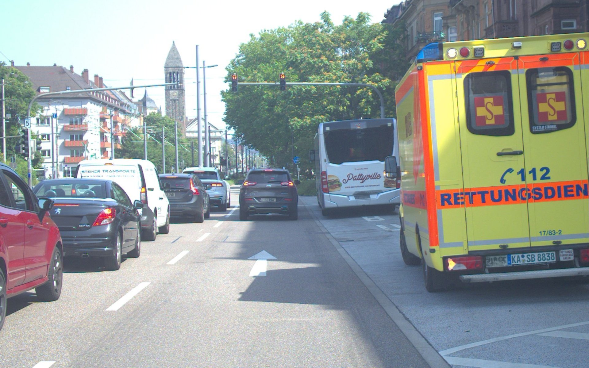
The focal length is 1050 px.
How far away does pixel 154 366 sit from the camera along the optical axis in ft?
26.3

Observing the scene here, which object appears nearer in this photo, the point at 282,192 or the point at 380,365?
the point at 380,365

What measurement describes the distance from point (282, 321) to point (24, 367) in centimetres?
320

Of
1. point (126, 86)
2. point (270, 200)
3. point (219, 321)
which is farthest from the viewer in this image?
point (126, 86)

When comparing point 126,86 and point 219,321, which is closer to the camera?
point 219,321

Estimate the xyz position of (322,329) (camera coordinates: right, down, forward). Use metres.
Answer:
(0.28, 1.39, 9.87)

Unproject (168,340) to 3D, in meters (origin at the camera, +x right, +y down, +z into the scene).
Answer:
(-1.10, 1.40, 9.26)

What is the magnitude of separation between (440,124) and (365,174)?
21414 mm

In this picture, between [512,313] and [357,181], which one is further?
[357,181]

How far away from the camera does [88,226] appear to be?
15.4 metres

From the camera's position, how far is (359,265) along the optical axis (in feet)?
55.7

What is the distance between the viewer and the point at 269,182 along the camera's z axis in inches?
1264

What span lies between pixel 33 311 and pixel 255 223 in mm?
19322

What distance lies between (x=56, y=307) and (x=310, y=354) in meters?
4.09

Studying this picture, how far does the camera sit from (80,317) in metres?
10.7

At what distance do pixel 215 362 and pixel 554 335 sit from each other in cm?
298

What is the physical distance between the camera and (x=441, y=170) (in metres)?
11.1

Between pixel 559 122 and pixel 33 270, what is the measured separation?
5.59 meters

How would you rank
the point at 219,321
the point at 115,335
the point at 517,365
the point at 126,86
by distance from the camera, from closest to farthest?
the point at 517,365, the point at 115,335, the point at 219,321, the point at 126,86

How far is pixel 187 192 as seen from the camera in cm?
3062

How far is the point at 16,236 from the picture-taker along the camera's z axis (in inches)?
389

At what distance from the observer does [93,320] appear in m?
10.5

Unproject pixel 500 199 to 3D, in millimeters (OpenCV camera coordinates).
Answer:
(2173, 199, 11006)
